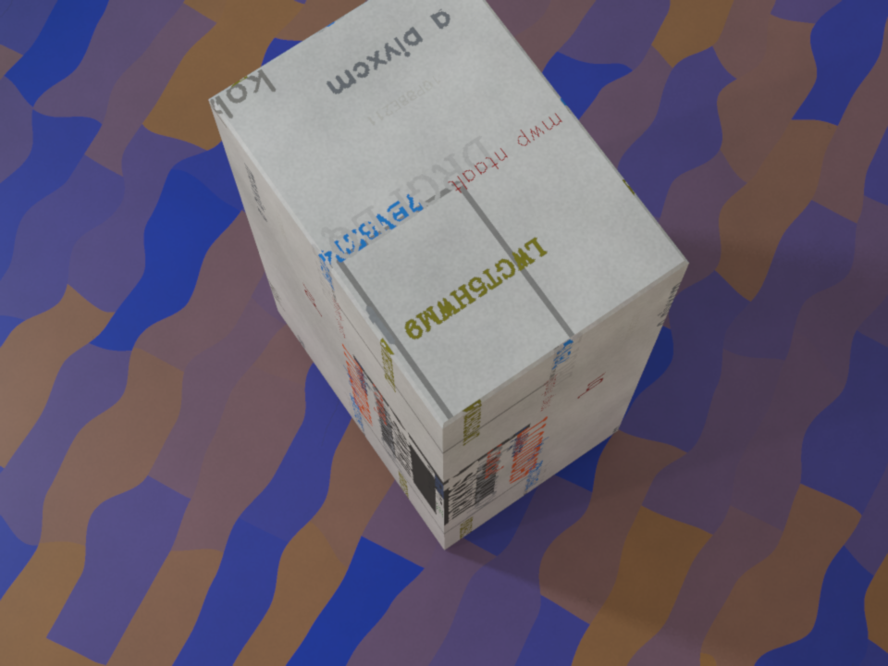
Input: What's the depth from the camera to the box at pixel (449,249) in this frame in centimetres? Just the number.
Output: 35
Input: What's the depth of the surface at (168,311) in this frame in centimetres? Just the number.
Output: 51
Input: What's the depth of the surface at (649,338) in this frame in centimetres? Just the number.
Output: 40
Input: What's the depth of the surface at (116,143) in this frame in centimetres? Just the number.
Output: 53
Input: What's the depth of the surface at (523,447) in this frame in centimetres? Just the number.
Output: 42
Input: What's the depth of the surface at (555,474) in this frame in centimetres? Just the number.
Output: 50
